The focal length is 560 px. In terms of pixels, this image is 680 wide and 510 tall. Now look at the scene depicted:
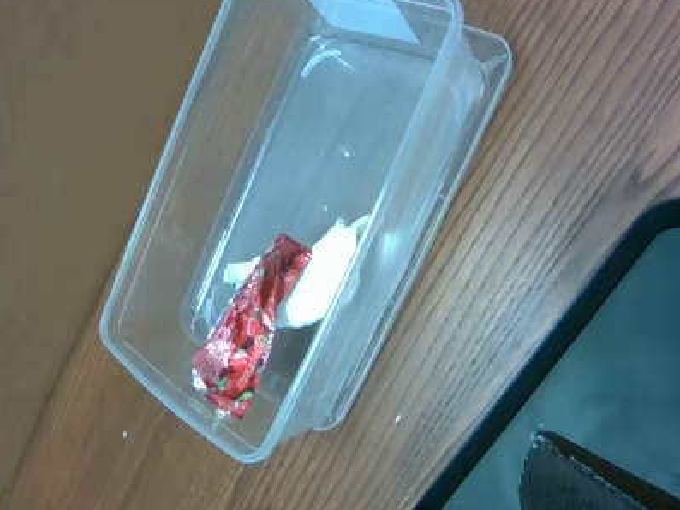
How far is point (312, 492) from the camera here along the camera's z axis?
0.441m

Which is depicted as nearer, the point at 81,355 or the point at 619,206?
the point at 619,206

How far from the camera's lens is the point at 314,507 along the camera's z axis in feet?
1.441

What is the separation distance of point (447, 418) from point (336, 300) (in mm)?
132

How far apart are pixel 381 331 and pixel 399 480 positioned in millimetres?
108

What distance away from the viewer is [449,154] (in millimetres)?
407

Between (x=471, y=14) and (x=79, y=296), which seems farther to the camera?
(x=79, y=296)

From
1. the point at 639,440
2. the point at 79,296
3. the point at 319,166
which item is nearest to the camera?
the point at 639,440

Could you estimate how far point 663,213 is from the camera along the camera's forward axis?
13.76 inches

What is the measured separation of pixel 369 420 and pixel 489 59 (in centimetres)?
27.6

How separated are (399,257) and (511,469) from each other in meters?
0.156

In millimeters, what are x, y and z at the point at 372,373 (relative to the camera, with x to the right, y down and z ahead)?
(23, 90, 430)

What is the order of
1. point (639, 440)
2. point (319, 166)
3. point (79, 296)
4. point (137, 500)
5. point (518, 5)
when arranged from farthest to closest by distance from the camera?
point (79, 296) > point (137, 500) > point (319, 166) > point (518, 5) > point (639, 440)

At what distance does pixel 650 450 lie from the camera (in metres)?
0.346

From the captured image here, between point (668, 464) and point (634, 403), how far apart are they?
0.036m

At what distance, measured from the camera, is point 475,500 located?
0.386m

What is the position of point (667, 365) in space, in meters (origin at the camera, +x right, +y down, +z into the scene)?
(0.184, 0.063, 0.348)

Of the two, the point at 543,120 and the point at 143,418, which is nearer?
the point at 543,120

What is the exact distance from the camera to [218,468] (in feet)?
1.593

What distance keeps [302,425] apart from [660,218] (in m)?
0.255

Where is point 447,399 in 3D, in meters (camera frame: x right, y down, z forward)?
(0.073, 0.101, 0.403)

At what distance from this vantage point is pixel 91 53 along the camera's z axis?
438mm

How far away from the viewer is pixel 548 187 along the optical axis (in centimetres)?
38.9
